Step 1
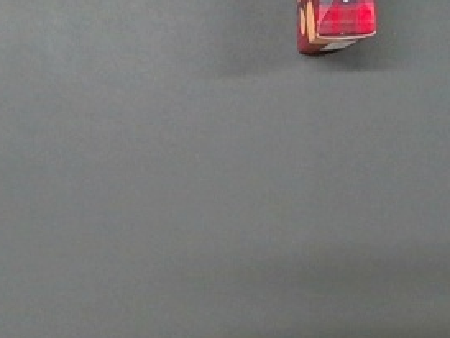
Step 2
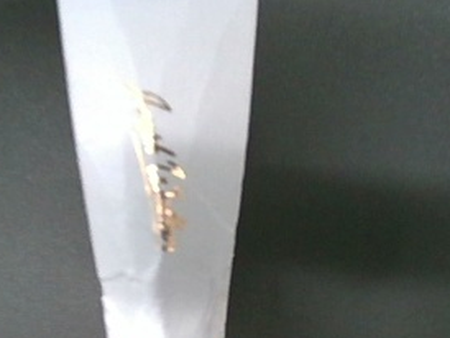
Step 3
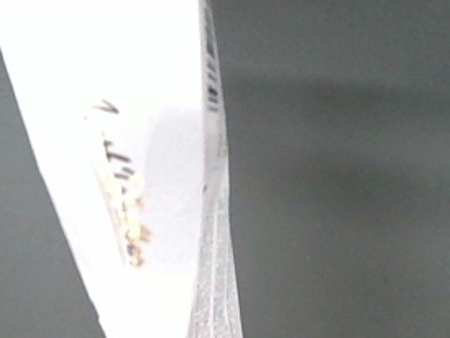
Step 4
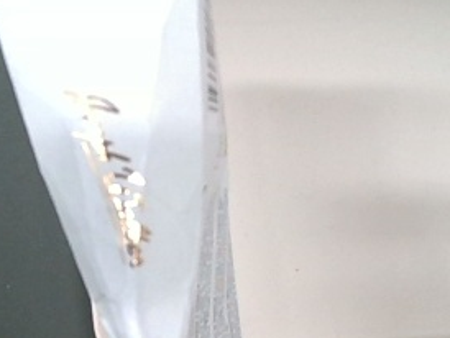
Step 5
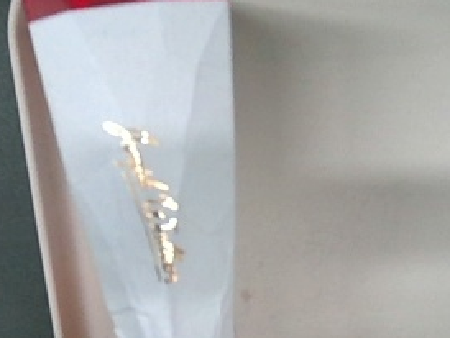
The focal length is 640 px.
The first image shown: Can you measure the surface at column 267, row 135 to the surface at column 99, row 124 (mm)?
144
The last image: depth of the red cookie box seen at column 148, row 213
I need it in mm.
115
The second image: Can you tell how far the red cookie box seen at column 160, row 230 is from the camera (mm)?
116
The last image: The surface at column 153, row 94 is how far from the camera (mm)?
116
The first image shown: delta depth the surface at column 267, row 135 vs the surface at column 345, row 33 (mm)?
104
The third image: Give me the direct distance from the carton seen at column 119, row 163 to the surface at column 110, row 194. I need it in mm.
6
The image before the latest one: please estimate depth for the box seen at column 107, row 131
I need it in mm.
124
